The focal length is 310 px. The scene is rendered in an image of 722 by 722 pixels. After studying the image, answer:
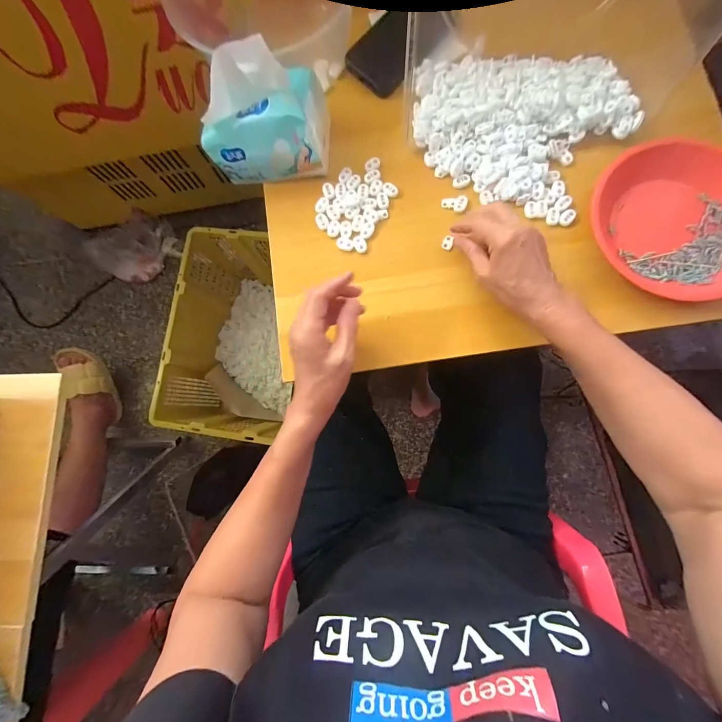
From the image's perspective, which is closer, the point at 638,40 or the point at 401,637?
the point at 401,637

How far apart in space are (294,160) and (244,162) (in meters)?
0.064

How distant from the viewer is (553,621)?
0.655 ft

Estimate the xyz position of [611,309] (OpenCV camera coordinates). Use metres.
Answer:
(0.304, -0.063, 0.381)

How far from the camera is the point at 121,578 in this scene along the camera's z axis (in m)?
0.909

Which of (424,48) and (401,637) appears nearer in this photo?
(401,637)

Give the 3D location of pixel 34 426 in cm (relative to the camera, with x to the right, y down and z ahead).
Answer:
(-47.6, 9.5, 45.8)

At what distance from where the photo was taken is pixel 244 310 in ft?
3.000

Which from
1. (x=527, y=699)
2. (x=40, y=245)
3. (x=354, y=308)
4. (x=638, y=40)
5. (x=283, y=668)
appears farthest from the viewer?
(x=40, y=245)

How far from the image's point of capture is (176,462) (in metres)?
0.947

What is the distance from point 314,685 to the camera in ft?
0.595

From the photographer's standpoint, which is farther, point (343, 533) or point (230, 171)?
point (343, 533)

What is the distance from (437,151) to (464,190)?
0.062 meters

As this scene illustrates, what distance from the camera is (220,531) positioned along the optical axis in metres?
0.318

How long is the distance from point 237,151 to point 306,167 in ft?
0.276

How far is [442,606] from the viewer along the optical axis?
0.764 feet

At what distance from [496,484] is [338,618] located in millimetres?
316

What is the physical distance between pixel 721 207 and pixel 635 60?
207mm

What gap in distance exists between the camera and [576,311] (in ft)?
1.008

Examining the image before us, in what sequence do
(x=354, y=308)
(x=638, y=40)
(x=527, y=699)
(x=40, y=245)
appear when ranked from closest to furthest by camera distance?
(x=527, y=699) → (x=354, y=308) → (x=638, y=40) → (x=40, y=245)

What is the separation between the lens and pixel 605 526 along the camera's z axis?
0.781m

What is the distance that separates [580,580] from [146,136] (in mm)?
1212

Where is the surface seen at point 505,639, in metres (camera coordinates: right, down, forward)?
(0.090, 0.174, 0.197)
